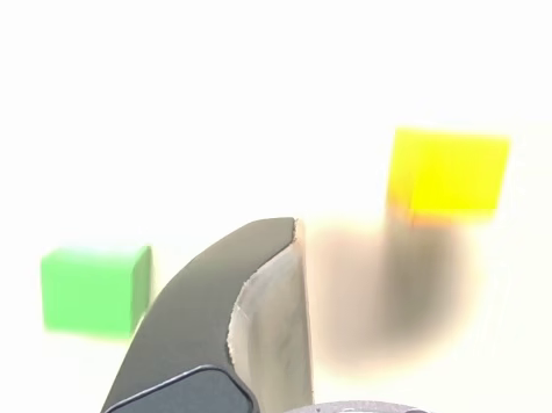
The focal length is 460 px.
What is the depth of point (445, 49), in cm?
21.4
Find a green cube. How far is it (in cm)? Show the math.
Location: (97, 290)
Endpoints: (42, 294), (150, 291)
Apparent size = √((150 − 42)² + (294 − 291)²) = 108 px
Real size ≈ 4.8 cm
Depth = focal length × real size ÷ apparent size = 460 × 4.8 ÷ 108 = 20.4 cm
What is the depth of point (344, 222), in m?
0.240
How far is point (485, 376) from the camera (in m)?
0.283
